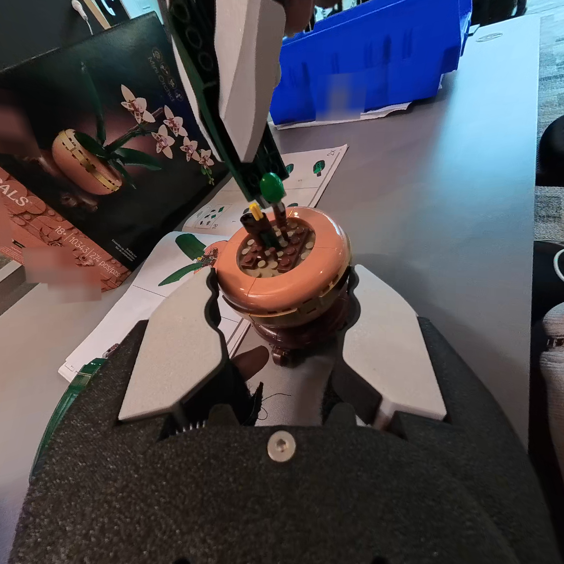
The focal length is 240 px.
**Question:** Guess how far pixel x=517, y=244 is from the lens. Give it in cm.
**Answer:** The camera is 16.7 centimeters from pixel x=517, y=244.

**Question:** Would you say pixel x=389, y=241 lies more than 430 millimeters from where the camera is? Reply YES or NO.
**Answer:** NO

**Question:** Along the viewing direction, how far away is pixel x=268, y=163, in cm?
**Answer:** 13.4 centimeters from the camera.

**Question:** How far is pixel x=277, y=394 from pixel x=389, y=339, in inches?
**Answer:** Around 4.0 inches, point to point.

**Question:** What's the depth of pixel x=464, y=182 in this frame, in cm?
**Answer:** 22.0 centimeters from the camera.

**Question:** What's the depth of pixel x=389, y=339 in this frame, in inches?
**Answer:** 3.1 inches.

